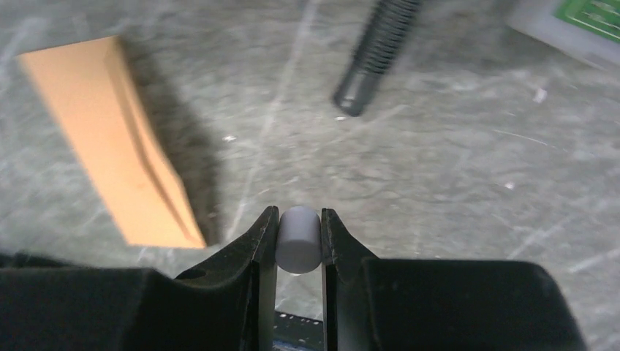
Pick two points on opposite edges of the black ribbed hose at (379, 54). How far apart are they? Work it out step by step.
Actual size ≈ 2.3 cm
Opposite edges: (358, 44), (393, 61)
Size in the image = √((393 − 358)² + (61 − 44)²) = 39 px
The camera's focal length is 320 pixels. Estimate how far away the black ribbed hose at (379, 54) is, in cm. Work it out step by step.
Distance = focal length × actual size / size in the image = 320 × 2.3 / 39 = 18.9 cm
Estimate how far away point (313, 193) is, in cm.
28.0
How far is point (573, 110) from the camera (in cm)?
19.9
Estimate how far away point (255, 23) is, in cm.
21.8
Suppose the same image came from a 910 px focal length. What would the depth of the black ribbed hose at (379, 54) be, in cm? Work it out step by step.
Distance = focal length × actual size / size in the image = 910 × 2.3 / 39 = 53.7 cm
